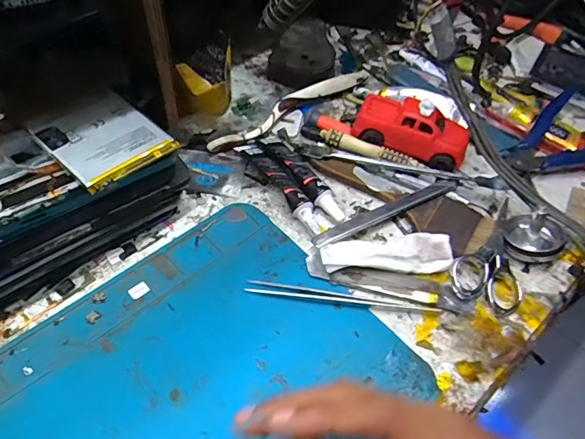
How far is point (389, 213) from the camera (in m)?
0.335
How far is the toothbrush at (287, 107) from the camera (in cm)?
40.0
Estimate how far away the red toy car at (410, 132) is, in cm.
37.3
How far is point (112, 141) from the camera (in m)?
0.271
